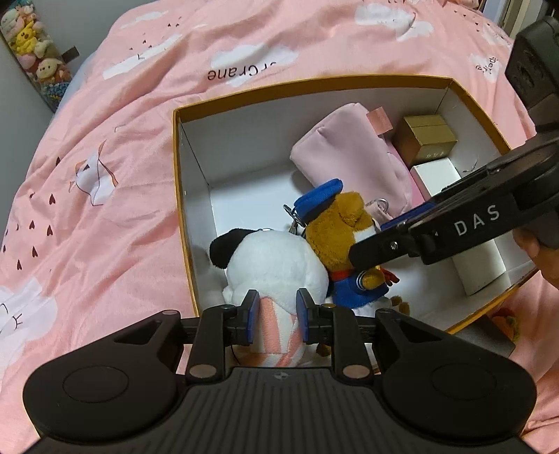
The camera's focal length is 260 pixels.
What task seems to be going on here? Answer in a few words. Handling soft toys in a box
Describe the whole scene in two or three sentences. An open box with a white interior and an orange-brown rim sits on pink fabric printed with white and dark shapes. Inside are soft toys and some small box-like items. Black gripper parts reach in from the bottom and right of the view, and part of a hand shows at the right edge.
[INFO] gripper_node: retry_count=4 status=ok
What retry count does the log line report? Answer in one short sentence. The retry count is 4.
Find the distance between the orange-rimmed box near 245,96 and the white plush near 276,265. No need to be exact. around 5 in
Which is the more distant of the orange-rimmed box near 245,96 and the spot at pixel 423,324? the orange-rimmed box near 245,96
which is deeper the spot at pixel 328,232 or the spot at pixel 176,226 the spot at pixel 176,226
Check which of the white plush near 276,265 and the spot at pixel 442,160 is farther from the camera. the spot at pixel 442,160
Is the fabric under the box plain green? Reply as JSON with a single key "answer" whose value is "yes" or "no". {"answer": "no"}
